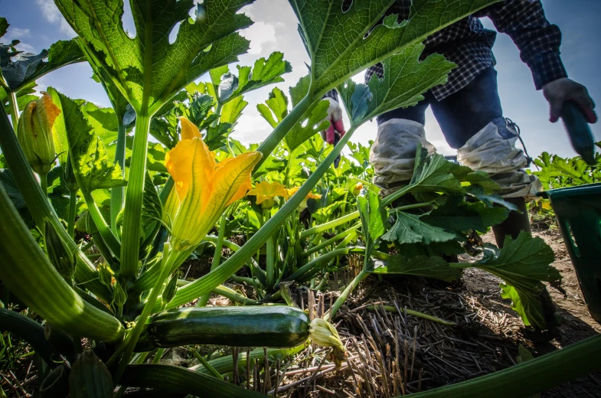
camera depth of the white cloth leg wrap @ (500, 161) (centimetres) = 104.4
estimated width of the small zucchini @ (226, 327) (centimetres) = 4.1
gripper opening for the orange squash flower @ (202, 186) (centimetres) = 7.7
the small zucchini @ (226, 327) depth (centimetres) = 41.1
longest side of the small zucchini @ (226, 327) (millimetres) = 177
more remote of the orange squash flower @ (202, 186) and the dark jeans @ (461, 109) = dark jeans
